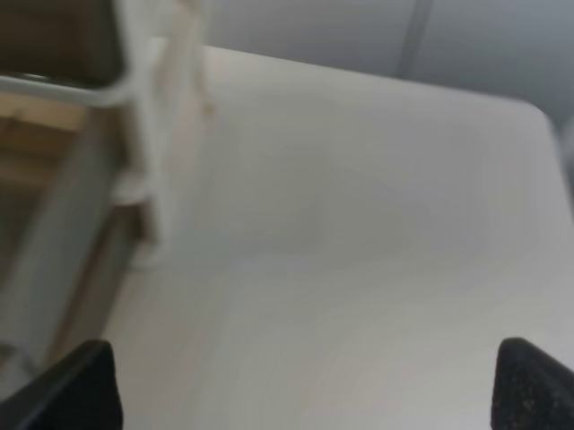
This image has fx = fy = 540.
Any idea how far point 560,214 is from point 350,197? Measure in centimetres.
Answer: 21.1 cm or so.
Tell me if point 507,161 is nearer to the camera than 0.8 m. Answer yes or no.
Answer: Yes
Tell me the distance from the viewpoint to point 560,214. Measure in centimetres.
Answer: I'd say 54.2 cm.
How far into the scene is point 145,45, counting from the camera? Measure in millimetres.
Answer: Roughly 322 mm.
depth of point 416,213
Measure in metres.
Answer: 0.515 m.
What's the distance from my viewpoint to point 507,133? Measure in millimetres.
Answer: About 590 mm.
